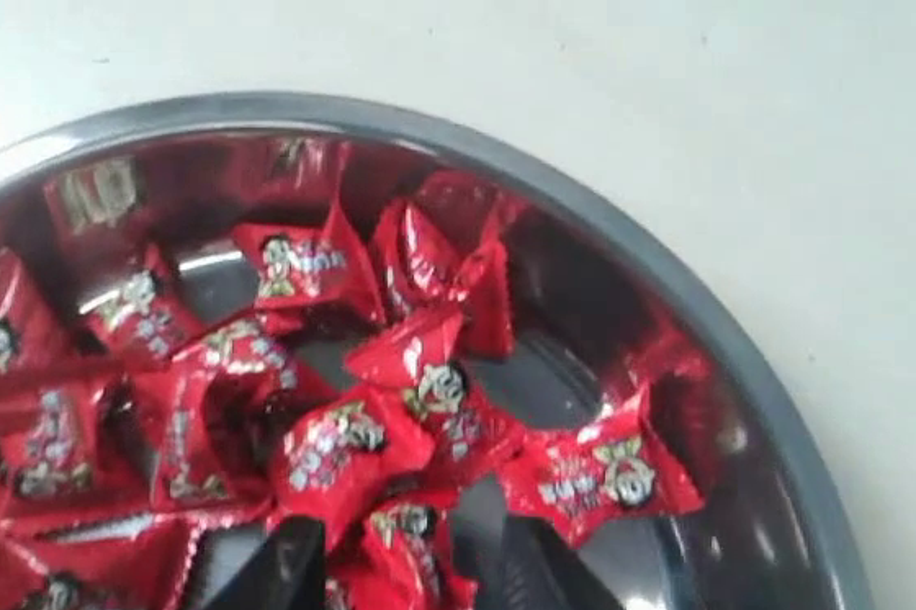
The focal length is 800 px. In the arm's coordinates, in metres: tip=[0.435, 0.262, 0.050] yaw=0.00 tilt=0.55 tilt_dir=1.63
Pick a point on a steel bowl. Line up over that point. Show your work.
Steel bowl: pixel (748, 584)
Going straight down, the gripper lands at: (422, 557)
Error right in the image ≈ 0.069 m
Error up in the image ≈ -0.004 m
Image right, in the arm's axes = (cos(yaw), sin(yaw)) = (cos(0.00), sin(0.00)) = (1.000, 0.000)
Image up, in the arm's axes = (-sin(yaw), cos(yaw)) = (0.000, 1.000)
Move = error right × image right + error up × image up = 0.069 × (1.000, 0.000) + (-0.004) × (0.000, 1.000) = (0.069, -0.004) m
Target = tip + move = (0.435, 0.262) + (0.069, -0.004) = (0.504, 0.258) m
Distance to move = √(0.069² + (-0.004)²) = 0.069 m
Already lined up (within 0.02 m)? 0.069 ≥ 0.02, so no
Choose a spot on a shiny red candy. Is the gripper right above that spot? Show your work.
Shiny red candy: pixel (607, 470)
Going straight down, the gripper lands at: (422, 557)
Error right in the image ≈ 0.040 m
Error up in the image ≈ 0.019 m
Image right, in the arm's axes = (cos(yaw), sin(yaw)) = (cos(0.00), sin(0.00)) = (1.000, 0.000)
Image up, in the arm's axes = (-sin(yaw), cos(yaw)) = (0.000, 1.000)
Move = error right × image right + error up × image up = 0.040 × (1.000, 0.000) + 0.019 × (0.000, 1.000) = (0.040, 0.019) m
Target = tip + move = (0.435, 0.262) + (0.040, 0.019) = (0.475, 0.281) m
Distance to move = √(0.040² + 0.019²) = 0.044 m
Lined up (within 0.02 m)? 0.044 ≥ 0.02, so no
